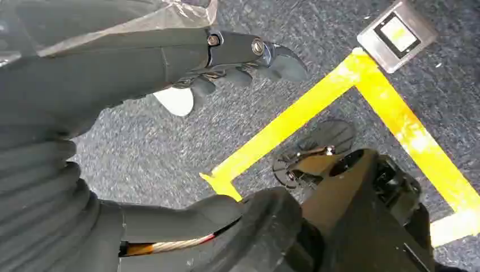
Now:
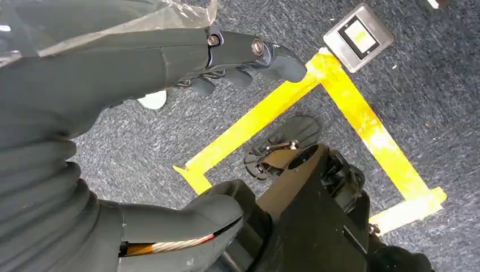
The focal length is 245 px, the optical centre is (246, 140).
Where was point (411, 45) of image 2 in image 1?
[459, 40]
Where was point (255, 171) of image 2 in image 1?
[284, 179]
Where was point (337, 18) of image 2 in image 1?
[372, 16]
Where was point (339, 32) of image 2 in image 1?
[374, 30]
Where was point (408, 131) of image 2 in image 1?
[457, 135]
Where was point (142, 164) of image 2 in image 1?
[169, 171]
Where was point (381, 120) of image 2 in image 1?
[423, 123]
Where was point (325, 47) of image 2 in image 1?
[359, 48]
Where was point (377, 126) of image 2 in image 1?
[419, 130]
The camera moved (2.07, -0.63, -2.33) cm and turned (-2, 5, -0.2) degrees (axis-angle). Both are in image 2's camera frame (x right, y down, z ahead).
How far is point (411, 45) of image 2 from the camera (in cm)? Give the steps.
Match in image 1: (459, 40)
Lens distortion: small
With the camera's turn undone = (459, 40) rotated by (2, -5, 0.2) degrees = (427, 38)
Disparity in x = 427 - 411 = 16 px
Pixels from centre = 427 - 246 = 181 px
Depth = (focal length * move right - pixels from centre * move ahead) / disparity = (245 * 2.07 - 181 * (-2.33)) / 16 = (507.15 - (-421.73)) / 16 = 928.88 / 16 = 58.1 cm
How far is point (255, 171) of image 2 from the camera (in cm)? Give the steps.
Match in image 1: (284, 179)
Lens distortion: small
With the camera's turn undone = (284, 179) rotated by (2, -5, 0.2) degrees = (262, 170)
Disparity in x = 262 - 255 = 7 px, too small to triangulate
Depth by eye ~ 73.2 cm
